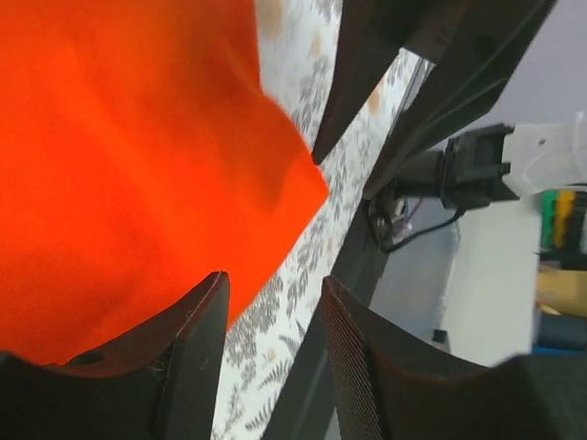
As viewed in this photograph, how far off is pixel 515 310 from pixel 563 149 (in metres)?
2.112

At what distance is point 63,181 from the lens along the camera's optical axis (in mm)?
166

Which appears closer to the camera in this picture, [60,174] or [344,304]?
[344,304]

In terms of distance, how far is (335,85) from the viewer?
18.5 centimetres

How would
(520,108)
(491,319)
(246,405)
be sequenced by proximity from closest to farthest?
(246,405) → (520,108) → (491,319)

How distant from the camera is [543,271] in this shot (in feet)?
8.066

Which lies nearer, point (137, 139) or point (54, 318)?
point (54, 318)

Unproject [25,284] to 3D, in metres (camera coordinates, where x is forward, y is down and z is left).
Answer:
(0.155, 0.025, 0.105)

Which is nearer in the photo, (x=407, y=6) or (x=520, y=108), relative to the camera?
(x=407, y=6)

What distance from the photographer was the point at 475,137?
0.471 m

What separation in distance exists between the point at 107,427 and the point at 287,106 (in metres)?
0.301

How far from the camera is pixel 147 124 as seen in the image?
0.655 feet

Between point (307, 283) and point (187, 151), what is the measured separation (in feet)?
0.637

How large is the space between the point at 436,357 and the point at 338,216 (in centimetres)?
34.9

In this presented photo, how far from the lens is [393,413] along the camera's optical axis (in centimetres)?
5.6

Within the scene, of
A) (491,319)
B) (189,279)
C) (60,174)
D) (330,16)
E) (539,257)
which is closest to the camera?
(60,174)

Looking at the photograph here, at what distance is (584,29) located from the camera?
0.604 m

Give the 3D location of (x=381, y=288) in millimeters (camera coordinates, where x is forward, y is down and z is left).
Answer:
(553, 91, -117)

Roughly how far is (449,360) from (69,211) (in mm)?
157

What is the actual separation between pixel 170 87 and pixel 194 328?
15.3 centimetres

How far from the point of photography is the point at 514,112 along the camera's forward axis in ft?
2.440

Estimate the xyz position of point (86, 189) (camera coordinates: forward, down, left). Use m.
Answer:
(0.174, -0.013, 0.089)

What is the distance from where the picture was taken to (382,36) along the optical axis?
0.599ft
